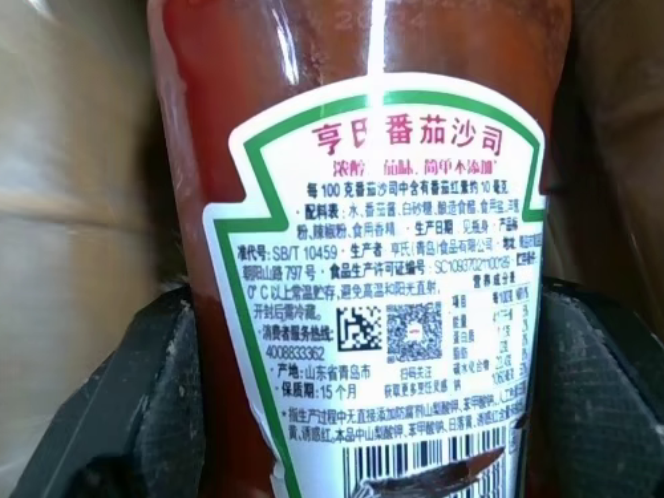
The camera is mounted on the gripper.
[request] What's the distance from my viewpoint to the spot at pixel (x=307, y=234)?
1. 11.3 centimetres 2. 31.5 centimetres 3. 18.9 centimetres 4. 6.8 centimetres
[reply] 4
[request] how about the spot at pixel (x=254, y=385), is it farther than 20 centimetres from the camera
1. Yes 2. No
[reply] 2
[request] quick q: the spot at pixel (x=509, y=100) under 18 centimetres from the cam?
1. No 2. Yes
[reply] 2
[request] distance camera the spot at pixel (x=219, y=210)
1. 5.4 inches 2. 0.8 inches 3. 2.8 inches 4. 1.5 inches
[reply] 3
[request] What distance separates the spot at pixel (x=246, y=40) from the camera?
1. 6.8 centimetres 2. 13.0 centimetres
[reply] 1
